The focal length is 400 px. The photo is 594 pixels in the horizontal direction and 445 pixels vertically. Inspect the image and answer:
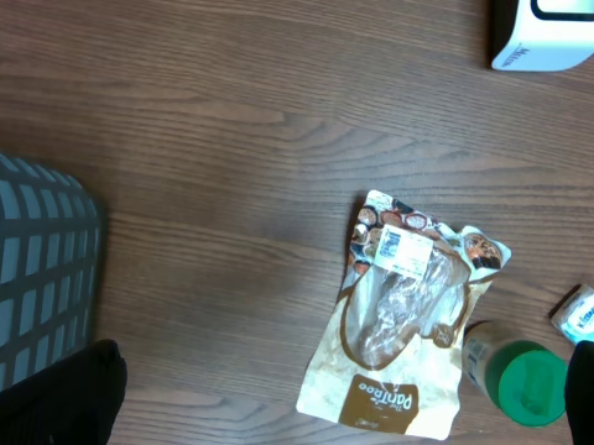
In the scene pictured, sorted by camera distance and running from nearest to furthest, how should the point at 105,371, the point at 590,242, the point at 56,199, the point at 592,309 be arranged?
the point at 105,371 → the point at 56,199 → the point at 592,309 → the point at 590,242

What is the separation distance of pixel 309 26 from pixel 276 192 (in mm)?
163

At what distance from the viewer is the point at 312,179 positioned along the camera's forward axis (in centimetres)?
39.2

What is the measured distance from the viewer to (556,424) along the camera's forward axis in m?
0.401

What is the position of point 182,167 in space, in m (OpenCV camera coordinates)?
(-0.108, -0.053, 0.393)

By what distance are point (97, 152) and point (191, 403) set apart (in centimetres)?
25.9

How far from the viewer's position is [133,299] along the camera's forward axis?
1.307ft

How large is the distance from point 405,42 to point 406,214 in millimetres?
171

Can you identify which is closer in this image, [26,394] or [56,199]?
[26,394]

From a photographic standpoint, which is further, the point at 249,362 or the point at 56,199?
the point at 249,362

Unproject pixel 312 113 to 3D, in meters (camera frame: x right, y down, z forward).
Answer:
(0.016, -0.106, 0.390)

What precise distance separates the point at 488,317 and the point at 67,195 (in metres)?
0.393

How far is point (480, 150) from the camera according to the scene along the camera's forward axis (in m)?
0.390

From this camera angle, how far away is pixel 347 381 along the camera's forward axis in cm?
38.2

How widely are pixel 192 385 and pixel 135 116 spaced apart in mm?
264

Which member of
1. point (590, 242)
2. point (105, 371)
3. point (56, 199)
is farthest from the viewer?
point (590, 242)

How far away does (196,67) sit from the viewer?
1.278 feet

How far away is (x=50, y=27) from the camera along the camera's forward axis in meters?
0.389

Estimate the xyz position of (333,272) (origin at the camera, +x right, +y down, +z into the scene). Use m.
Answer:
(0.037, 0.049, 0.396)

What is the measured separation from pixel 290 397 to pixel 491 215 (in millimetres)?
273

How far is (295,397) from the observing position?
401 mm

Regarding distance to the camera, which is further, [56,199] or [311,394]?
[311,394]

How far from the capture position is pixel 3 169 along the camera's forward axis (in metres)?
0.238
